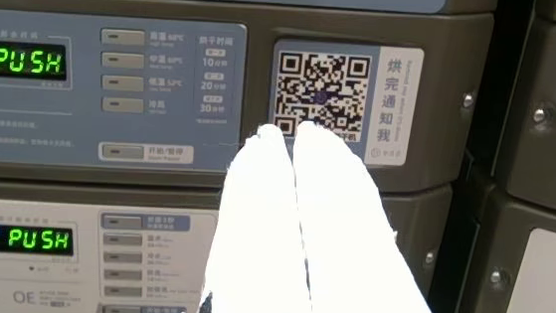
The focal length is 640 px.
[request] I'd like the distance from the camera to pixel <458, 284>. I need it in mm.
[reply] approx. 560 mm
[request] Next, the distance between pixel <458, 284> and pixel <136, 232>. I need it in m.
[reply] approx. 0.276 m
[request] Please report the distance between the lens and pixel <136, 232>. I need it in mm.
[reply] approx. 470 mm
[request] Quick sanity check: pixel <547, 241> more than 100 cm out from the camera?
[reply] no
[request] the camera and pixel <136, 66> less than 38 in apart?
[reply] yes
